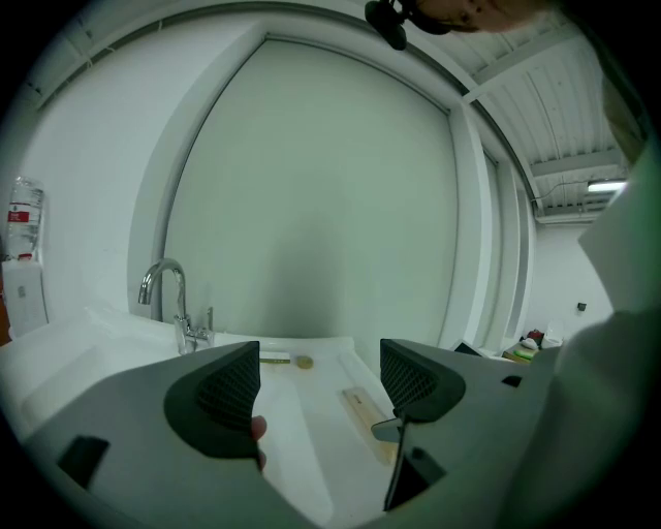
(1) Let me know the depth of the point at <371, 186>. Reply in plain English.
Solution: Around 25.4 inches.
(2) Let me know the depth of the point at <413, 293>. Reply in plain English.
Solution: Around 29.8 inches.
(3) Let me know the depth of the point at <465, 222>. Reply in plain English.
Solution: Around 32.1 inches.
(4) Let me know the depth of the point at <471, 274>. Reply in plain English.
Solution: Around 30.0 inches.
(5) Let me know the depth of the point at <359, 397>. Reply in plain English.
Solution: Around 11.8 inches.
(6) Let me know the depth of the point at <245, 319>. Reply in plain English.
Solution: Around 20.9 inches.
